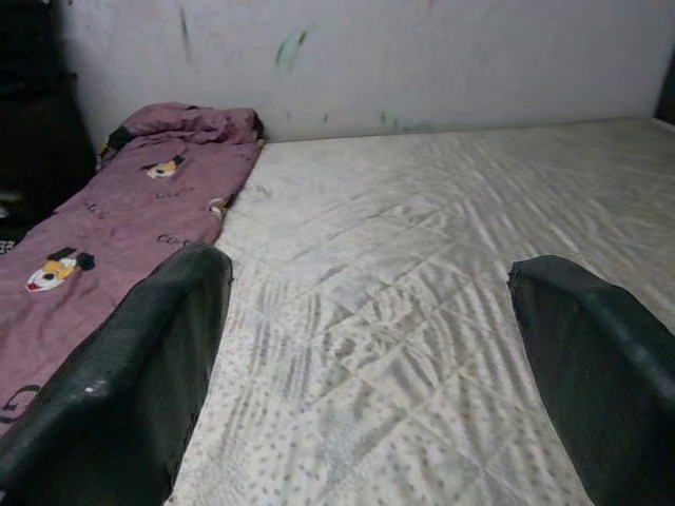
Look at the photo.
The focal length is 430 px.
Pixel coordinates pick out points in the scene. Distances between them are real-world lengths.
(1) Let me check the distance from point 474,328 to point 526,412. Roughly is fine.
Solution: approximately 15 cm
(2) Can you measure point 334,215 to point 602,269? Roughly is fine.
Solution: approximately 53 cm
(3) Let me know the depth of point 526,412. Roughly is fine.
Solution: approximately 52 cm
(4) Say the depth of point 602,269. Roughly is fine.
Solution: approximately 74 cm
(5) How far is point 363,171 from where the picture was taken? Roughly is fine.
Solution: approximately 118 cm
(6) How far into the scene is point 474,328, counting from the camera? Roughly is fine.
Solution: approximately 65 cm
